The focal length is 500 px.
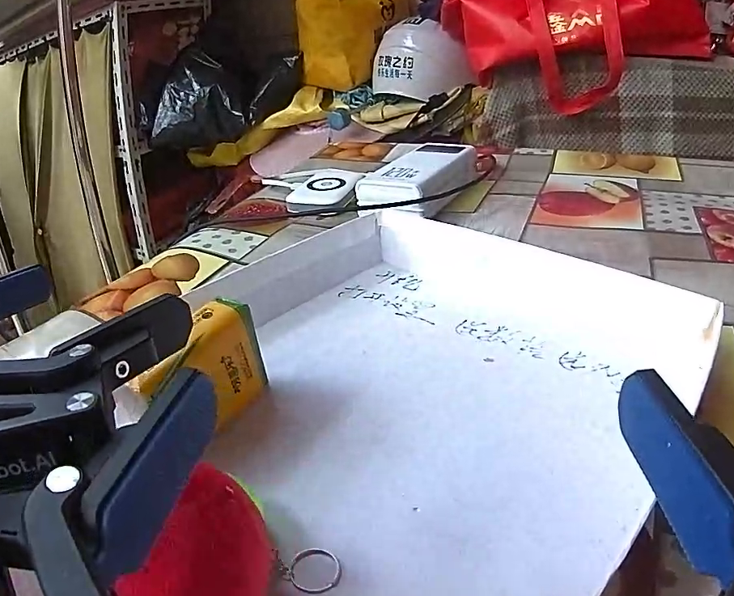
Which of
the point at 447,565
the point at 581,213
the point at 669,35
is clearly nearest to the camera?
the point at 447,565

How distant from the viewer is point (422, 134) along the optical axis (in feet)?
2.602

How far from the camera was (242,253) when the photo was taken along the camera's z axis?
0.415 m

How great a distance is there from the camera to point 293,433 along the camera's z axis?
0.759 ft

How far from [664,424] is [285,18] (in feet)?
4.223

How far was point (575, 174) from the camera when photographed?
0.511 meters

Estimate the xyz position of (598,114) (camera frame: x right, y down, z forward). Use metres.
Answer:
(0.338, -0.264, 0.639)

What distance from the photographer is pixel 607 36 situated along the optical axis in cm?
54.3

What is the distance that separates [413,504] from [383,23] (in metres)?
0.910

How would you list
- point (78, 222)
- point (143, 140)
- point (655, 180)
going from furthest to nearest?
point (78, 222), point (143, 140), point (655, 180)

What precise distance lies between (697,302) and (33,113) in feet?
4.974

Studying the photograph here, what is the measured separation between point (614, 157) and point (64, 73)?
2.923 feet

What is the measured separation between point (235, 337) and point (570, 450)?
0.159 m

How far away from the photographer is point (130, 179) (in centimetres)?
99.5

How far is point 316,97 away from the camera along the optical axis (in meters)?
0.921

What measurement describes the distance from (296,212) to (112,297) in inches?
7.89

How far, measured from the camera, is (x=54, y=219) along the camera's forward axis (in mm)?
1239

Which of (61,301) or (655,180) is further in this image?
(61,301)

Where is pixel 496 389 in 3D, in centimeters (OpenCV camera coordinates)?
(6.3, 4.7, 24.0)

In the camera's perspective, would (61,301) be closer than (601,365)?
No

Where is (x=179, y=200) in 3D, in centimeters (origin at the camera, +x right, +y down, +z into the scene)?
(-46.1, -22.3, 113.9)

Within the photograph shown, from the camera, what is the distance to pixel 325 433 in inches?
9.03

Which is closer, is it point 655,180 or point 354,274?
point 354,274
